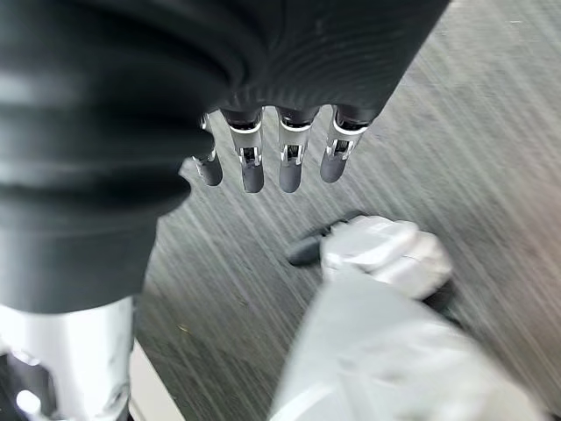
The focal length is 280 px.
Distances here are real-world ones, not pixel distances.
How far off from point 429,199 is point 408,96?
8.31 inches

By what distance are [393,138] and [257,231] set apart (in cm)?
34.9

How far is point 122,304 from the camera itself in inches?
2.68

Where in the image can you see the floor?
[437,132]

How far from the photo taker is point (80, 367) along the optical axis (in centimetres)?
6.4

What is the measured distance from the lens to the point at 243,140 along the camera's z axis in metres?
0.151

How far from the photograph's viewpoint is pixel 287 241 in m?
0.634

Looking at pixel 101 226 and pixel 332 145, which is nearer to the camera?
pixel 101 226

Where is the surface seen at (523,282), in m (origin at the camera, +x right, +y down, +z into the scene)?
(0.495, 0.113, 0.533)

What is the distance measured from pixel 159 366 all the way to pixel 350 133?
786mm

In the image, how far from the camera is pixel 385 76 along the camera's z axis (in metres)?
0.081

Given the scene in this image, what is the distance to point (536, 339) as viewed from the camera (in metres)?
0.534

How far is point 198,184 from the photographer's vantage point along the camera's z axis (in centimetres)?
67.3

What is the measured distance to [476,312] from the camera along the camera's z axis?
0.556m

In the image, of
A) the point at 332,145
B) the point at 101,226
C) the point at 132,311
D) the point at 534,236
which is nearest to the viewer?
the point at 101,226

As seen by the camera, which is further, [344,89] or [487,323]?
[487,323]

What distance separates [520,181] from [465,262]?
0.593 feet

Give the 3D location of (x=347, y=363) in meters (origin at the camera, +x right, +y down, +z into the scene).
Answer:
(0.046, 0.080, 0.159)
